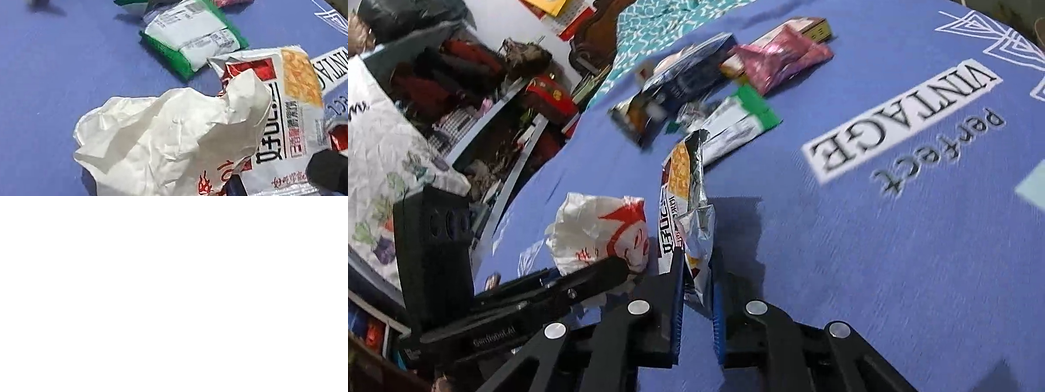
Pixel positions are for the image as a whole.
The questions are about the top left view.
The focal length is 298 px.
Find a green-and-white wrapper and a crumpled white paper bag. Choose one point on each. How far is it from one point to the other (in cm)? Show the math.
Green-and-white wrapper: at (191, 31), depth ≈ 19.8 cm
Crumpled white paper bag: at (167, 157), depth ≈ 9.2 cm
Offset across the image ≈ 7.1 cm
Depth offset = 19.8 - 9.2 = 10.6 cm
Straight-line distance = √(offset across the image² + depth offset²) = √(7.1² + 10.6²) = 12.8 cm
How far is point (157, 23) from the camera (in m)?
0.19
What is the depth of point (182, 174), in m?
0.09
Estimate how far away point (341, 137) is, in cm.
13.9
